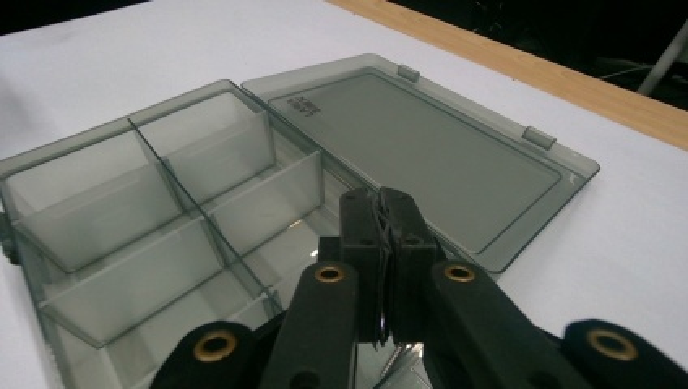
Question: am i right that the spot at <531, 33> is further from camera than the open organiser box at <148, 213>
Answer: yes

